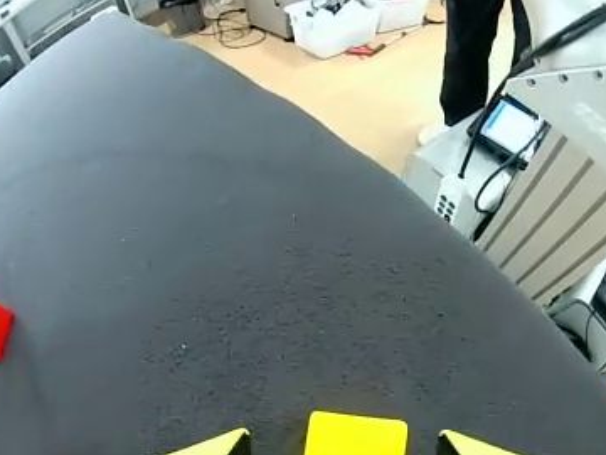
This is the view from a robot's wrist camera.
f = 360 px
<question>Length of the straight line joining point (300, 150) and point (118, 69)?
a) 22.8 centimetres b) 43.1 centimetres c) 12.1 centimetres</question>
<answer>a) 22.8 centimetres</answer>
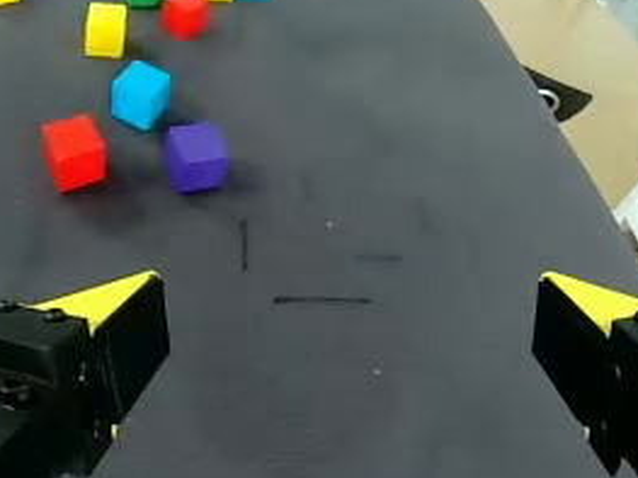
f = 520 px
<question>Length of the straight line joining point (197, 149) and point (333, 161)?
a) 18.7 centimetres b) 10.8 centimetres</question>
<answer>b) 10.8 centimetres</answer>
